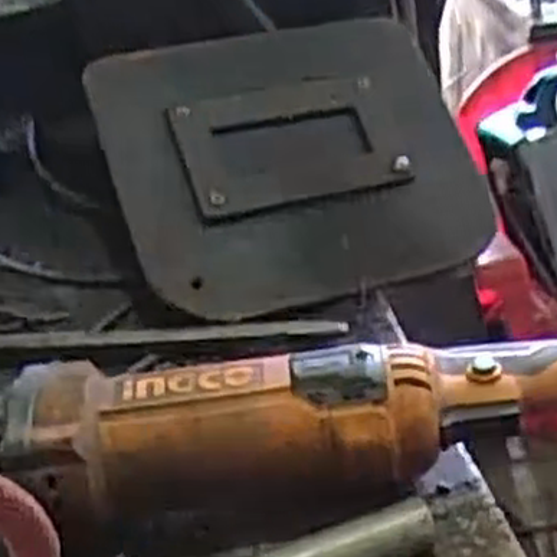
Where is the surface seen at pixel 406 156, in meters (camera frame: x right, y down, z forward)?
(0.077, -0.074, 0.647)

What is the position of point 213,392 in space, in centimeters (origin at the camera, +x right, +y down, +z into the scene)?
(-2.8, 5.0, 47.7)

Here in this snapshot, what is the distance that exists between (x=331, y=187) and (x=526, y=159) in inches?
37.50

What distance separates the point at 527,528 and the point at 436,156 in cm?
102.7

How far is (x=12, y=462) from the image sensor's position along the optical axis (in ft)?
1.521

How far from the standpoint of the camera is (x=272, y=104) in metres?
0.653

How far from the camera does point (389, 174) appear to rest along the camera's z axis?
25.41 inches

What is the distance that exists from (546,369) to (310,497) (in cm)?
12.3

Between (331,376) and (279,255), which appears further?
(279,255)

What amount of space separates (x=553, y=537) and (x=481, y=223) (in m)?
1.017

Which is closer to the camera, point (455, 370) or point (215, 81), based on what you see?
point (455, 370)

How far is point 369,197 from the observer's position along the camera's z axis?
641 mm

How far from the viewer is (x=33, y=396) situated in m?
0.476

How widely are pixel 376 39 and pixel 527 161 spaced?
0.884 metres

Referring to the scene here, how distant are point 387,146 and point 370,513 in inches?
9.92

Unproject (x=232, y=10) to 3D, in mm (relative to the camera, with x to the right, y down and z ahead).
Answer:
(-28, -165, 669)

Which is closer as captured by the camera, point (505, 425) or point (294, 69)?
point (505, 425)

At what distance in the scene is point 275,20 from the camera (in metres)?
0.688

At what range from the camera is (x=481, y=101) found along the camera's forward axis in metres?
1.605

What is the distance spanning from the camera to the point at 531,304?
1.575 m

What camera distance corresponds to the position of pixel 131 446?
0.466 metres
